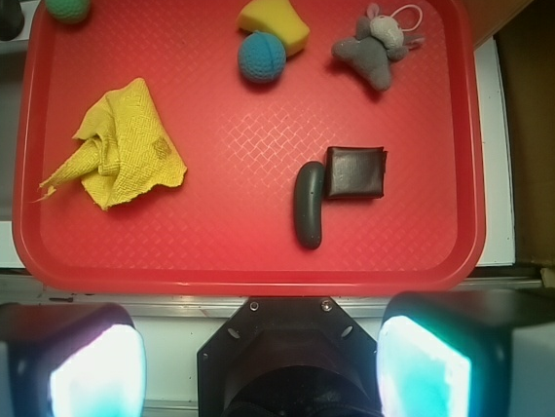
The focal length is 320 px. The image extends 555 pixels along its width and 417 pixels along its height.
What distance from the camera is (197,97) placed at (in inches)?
11.03

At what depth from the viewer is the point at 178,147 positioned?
10.92 inches

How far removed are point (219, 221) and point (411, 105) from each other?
200 millimetres

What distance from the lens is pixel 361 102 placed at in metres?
0.289

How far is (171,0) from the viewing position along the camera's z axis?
28.3 cm

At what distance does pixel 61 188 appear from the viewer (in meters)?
0.269

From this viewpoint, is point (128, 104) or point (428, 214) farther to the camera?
point (428, 214)

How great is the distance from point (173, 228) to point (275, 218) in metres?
0.089

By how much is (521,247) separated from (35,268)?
430 mm

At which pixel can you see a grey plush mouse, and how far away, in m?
[375, 48], 0.263 m

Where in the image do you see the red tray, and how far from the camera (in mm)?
[238, 248], 278 mm

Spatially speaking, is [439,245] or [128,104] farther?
[439,245]

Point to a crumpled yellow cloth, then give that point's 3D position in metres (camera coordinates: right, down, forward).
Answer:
[121, 145], at (-0.119, -0.048, 0.234)

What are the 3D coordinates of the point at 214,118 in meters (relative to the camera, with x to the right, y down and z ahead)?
(-0.055, -0.080, 0.280)

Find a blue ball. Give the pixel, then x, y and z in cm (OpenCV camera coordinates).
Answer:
[263,56], at (-1.1, -12.5, 26.0)

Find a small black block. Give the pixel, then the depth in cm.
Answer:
[355,170], 26.1 cm

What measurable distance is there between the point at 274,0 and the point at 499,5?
19.1 centimetres

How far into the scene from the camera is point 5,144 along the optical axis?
269mm

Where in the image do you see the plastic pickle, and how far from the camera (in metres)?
(310, 205), 0.258 metres

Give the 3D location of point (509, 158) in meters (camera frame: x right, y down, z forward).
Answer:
(0.218, -0.047, 0.301)

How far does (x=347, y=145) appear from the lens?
0.939 feet

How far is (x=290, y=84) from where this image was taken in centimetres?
28.6
